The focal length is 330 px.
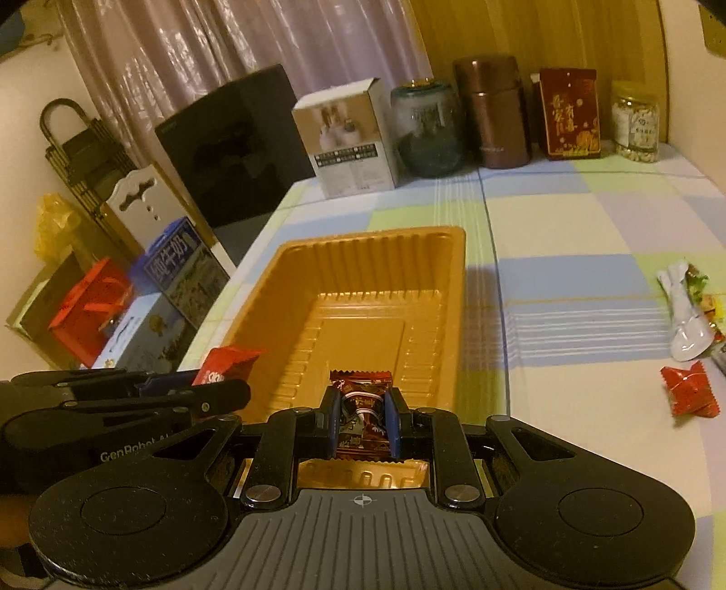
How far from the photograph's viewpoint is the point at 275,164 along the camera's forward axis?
0.76m

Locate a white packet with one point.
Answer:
[688,318]

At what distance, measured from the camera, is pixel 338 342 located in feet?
1.15

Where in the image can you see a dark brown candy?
[363, 409]

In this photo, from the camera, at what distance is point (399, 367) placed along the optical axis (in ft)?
1.01

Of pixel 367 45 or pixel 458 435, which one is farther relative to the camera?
pixel 367 45

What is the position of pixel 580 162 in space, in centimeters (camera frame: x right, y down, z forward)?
(37.8, -26.2, 45.3)

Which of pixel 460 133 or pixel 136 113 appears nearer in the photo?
pixel 460 133

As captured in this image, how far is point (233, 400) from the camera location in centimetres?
18.4

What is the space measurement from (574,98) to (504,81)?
0.404ft

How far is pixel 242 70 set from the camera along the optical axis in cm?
118.5

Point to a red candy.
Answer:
(690,390)

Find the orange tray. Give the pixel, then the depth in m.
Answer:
[372, 254], 0.362 m

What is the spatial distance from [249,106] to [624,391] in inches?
33.43

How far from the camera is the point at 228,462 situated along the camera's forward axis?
0.07 m

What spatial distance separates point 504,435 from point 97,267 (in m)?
1.30

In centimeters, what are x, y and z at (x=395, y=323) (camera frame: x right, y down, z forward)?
(3.6, 0.9, 34.6)

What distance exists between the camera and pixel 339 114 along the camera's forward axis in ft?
1.53

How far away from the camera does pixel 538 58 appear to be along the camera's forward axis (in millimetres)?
414

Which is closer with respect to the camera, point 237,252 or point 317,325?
point 317,325

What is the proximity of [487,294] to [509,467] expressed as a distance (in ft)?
0.96
